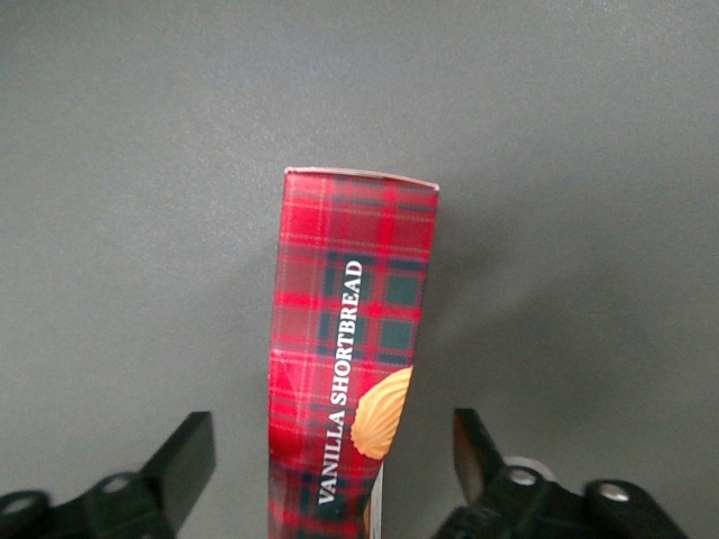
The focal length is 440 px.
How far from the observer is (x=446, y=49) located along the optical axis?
7.88 inches

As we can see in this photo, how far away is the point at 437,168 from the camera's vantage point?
0.21 m

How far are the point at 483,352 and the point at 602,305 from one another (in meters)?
0.06

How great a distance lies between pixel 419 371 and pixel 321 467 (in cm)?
11.0

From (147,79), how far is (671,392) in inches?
11.87

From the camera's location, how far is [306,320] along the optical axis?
4.54 inches

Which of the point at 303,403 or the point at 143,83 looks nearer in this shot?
the point at 303,403

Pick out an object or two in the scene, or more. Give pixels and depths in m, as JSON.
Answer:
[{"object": "plaid box", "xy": [348, 338], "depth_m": 0.116}]

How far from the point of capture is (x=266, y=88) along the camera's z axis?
8.06 inches

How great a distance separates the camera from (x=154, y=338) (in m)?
0.22

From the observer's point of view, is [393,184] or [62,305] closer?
[393,184]

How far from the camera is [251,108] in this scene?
20.6cm

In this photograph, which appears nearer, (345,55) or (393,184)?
(393,184)

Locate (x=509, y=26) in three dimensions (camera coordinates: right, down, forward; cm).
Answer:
(6.7, -11.4, 19.8)

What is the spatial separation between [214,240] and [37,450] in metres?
0.15

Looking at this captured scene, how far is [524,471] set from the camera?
0.10m

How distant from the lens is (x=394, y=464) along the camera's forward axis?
9.08 inches

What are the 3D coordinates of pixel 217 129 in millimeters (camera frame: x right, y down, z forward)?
(-70, -70, 208)
